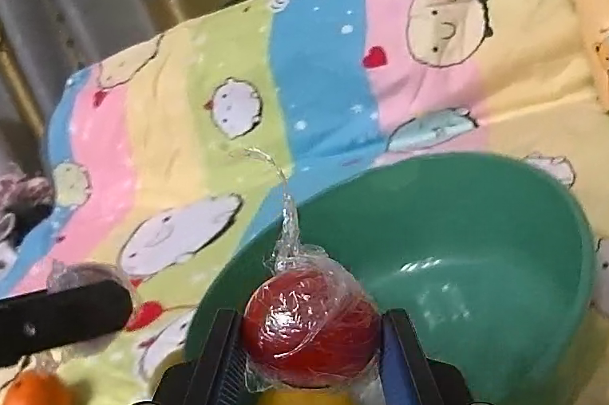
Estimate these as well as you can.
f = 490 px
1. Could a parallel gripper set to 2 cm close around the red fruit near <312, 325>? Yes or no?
no
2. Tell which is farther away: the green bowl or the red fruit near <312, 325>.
the green bowl
